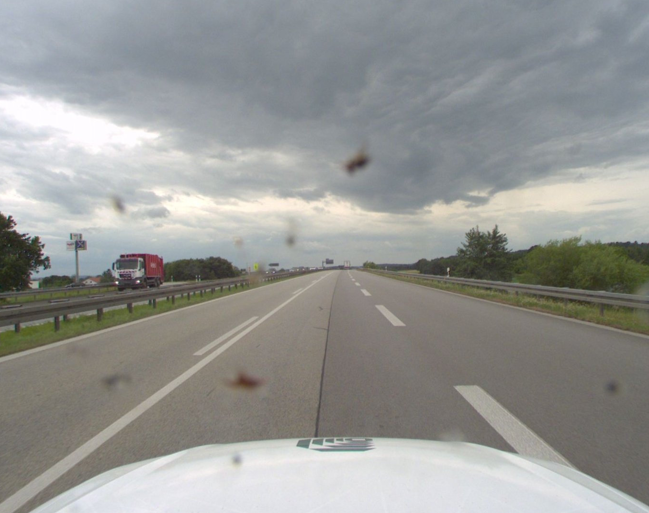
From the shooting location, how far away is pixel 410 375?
615 cm

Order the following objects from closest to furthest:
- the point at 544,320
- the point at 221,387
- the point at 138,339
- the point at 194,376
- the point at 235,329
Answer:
the point at 221,387 < the point at 194,376 < the point at 138,339 < the point at 235,329 < the point at 544,320

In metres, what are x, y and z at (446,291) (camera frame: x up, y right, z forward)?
(-1.88, 6.67, 25.24)

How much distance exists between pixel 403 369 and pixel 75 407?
13.6ft

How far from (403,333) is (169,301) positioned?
13.7m

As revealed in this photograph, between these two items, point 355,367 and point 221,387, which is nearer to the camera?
point 221,387

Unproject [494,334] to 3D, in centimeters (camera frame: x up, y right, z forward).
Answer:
(-164, 359, 977)

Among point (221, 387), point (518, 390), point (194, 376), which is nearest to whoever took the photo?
point (518, 390)

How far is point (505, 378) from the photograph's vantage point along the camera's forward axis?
603cm

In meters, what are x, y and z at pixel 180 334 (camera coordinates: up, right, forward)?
(-1.68, -3.15, 10.17)

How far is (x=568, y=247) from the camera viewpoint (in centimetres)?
2427

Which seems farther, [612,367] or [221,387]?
[612,367]

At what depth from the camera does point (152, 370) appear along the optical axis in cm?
663

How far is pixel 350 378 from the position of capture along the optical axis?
6.11 meters

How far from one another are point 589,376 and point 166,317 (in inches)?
436

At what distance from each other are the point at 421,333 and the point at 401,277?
36.5 metres

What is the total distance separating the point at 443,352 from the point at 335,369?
214 centimetres

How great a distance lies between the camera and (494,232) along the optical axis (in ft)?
139

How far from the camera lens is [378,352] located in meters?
7.76

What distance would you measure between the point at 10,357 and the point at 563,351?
931 cm

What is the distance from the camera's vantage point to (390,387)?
5498 millimetres

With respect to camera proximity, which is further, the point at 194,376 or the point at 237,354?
the point at 237,354

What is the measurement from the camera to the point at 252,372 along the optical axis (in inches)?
255
